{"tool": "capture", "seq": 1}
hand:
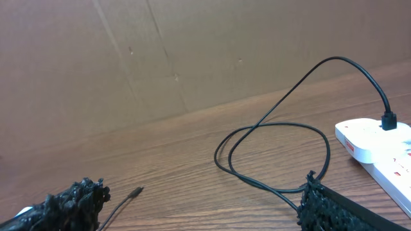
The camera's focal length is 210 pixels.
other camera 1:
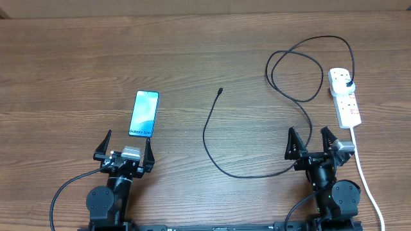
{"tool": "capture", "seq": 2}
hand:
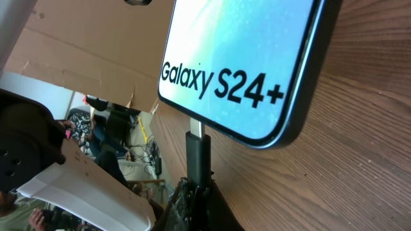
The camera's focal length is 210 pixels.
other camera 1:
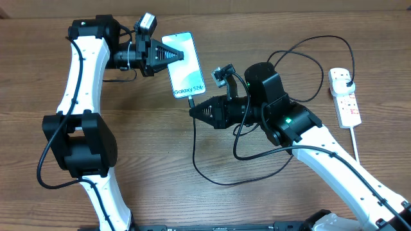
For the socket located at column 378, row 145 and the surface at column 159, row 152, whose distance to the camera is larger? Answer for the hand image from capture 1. The farther one is the surface at column 159, row 152.
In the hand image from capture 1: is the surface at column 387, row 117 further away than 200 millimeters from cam yes
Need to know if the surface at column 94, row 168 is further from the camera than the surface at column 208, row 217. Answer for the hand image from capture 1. yes
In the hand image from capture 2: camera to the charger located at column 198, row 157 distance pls Roughly 84 millimeters from the viewpoint.
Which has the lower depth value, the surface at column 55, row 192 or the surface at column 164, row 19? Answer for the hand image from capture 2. Going with the surface at column 55, row 192.
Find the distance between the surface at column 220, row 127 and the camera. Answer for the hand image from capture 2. Roughly 63 millimeters.
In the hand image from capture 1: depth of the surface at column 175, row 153 Maybe 476 millimeters.
